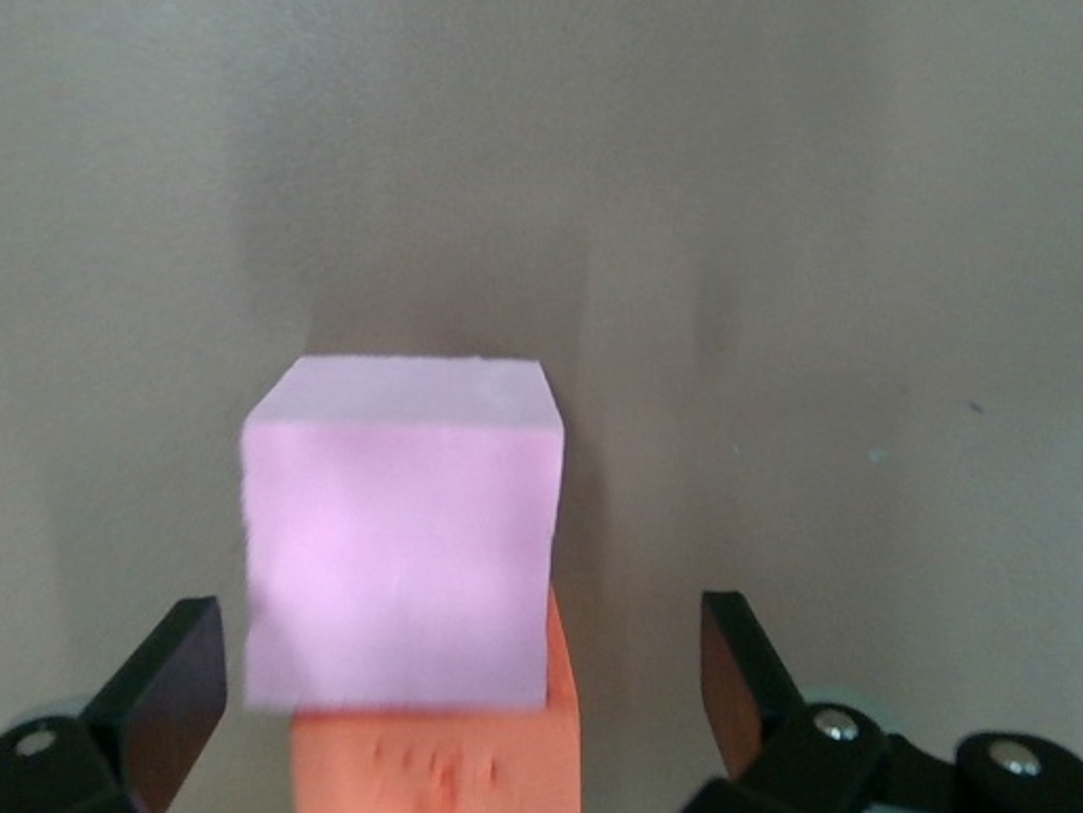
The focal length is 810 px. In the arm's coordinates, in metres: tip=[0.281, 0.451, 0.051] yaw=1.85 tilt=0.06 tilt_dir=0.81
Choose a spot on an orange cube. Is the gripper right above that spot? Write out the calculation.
Orange cube: pixel (447, 761)
Where the gripper would land: (462, 608)
Gap right in the picture ≈ -0.003 m
Gap up in the picture ≈ -0.029 m
Picture right, in the arm's axes = (cos(yaw), sin(yaw)) = (cos(1.85), sin(1.85)) = (-0.276, 0.961)
Picture up, in the arm's axes = (-sin(yaw), cos(yaw)) = (-0.961, -0.276)
Move = gap right · picture right + gap up · picture up = -0.003 · (-0.276, 0.961) + (-0.029) · (-0.961, -0.276) = (0.029, 0.005) m
Target = tip + move = (0.281, 0.451) + (0.029, 0.005) = (0.310, 0.456) m
Length of the move = √(0.029² + 0.005²) = 0.029 m
Lined up (within 0.02 m)? 0.029 ≥ 0.02, so no
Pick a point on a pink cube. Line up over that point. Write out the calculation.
Pink cube: pixel (405, 522)
Where the gripper would land: (462, 608)
Gap right in the picture ≈ -0.010 m
Gap up in the picture ≈ 0.024 m
Picture right, in the arm's axes = (cos(yaw), sin(yaw)) = (cos(1.85), sin(1.85)) = (-0.276, 0.961)
Picture up, in the arm's axes = (-sin(yaw), cos(yaw)) = (-0.961, -0.276)
Move = gap right · picture right + gap up · picture up = -0.010 · (-0.276, 0.961) + 0.024 · (-0.961, -0.276) = (-0.020, -0.016) m
Target = tip + move = (0.281, 0.451) + (-0.020, -0.016) = (0.261, 0.435) m
Length of the move = √((-0.020)² + (-0.016)²) = 0.026 m
Already lined up (within 0.02 m)? 0.026 ≥ 0.02, so no
